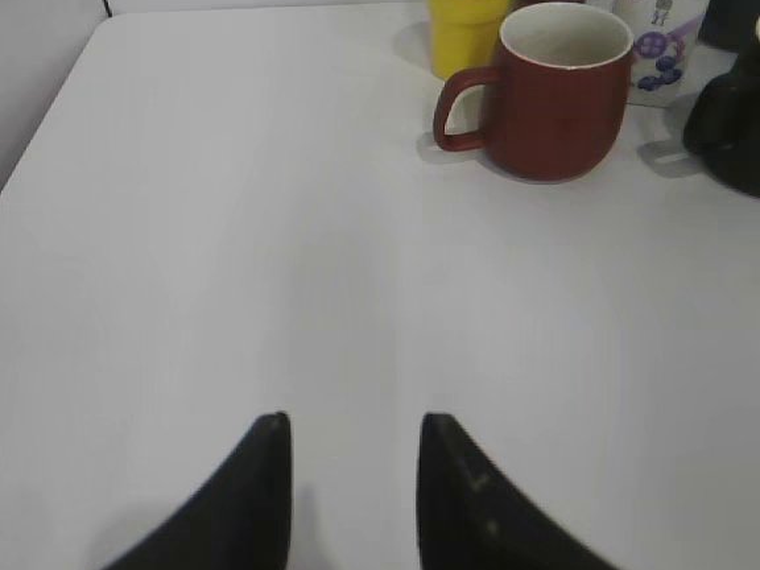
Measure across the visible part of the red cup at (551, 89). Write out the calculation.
Physical size ~ 8.9 cm
Edges: (484, 67), (623, 113)
Size in the image = sqrt((623 - 484)**2 + (113 - 67)**2) = 146 px
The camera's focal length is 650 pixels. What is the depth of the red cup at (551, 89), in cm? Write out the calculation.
Depth = focal length * physical size / size in the image = 650 * 8.9 / 146 = 39.6 cm
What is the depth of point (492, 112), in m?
0.407
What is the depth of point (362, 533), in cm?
28.0
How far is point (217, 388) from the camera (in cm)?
33.5
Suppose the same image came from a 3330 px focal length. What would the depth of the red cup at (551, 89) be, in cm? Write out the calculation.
Depth = focal length * physical size / size in the image = 3330 * 8.9 / 146 = 203.0 cm
